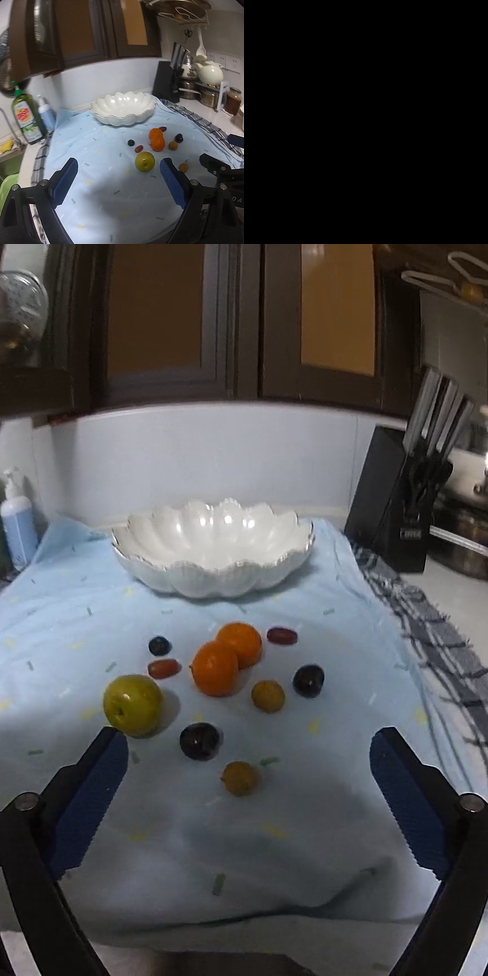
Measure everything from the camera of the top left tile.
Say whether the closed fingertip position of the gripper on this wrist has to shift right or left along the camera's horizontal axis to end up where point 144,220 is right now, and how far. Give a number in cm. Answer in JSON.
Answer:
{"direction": "right", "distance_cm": 4.6}

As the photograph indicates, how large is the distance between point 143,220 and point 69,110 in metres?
0.54

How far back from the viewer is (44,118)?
1.403 ft

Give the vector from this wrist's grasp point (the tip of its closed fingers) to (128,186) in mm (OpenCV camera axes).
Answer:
(19, 100, 93)

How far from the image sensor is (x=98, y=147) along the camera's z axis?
349 millimetres

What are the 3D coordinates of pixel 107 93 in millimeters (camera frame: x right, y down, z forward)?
(-80, -156, 601)

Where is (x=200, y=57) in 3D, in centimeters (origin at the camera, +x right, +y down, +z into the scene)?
(40.5, -33.4, 42.1)

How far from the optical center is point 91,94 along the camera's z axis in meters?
0.56

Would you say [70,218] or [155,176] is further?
[155,176]

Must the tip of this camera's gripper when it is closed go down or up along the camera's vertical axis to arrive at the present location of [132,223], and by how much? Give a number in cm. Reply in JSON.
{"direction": "down", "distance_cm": 14.0}

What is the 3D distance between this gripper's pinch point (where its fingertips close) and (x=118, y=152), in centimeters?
19.9

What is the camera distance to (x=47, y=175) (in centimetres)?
25.2

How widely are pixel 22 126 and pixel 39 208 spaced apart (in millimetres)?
480

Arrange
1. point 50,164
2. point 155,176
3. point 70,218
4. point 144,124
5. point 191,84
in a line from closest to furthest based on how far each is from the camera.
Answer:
point 70,218
point 155,176
point 50,164
point 144,124
point 191,84

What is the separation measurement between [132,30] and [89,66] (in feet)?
1.29

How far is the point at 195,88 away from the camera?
576mm

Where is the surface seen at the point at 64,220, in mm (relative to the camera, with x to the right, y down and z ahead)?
(-116, 199, 149)

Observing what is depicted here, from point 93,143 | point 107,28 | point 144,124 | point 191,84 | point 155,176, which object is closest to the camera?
point 155,176

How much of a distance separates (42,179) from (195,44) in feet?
3.19

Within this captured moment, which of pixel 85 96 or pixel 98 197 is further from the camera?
pixel 85 96

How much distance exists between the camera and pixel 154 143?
11.65 inches

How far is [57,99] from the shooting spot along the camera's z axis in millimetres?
493

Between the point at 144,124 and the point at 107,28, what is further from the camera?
the point at 107,28

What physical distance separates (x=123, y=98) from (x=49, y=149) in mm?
428

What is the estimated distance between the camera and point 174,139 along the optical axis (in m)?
0.34

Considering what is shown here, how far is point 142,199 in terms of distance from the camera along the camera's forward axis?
19.1cm

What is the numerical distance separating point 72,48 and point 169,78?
1.879ft
